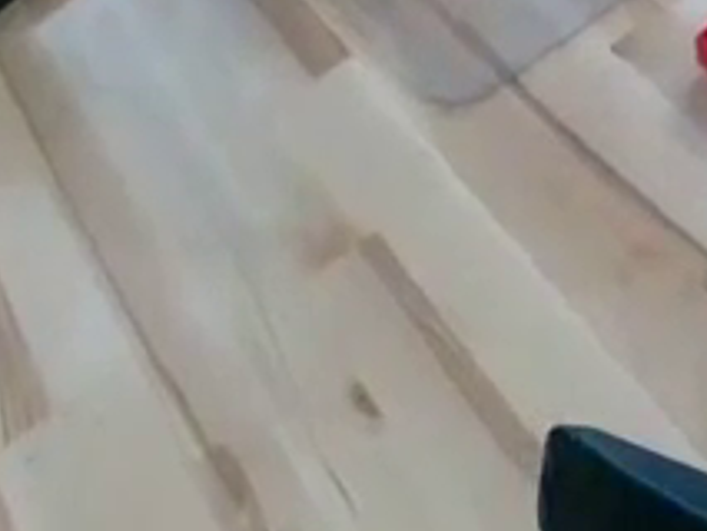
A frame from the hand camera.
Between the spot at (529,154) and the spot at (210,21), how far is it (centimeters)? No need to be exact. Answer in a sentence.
Measured point to point, the spot at (210,21) and the spot at (529,154) are 20 cm apart.
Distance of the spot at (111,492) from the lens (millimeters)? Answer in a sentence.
From the viewpoint of this photo, the spot at (111,492) is 487 mm away.
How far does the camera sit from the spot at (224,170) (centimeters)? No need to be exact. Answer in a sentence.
The distance from the camera to the spot at (224,170) is 55 cm.
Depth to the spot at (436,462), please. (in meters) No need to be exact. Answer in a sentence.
The distance from the camera to the spot at (436,462) is 0.45 m.
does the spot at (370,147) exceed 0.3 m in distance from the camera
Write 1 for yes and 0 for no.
1
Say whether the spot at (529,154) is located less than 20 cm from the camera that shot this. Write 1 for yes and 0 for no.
0
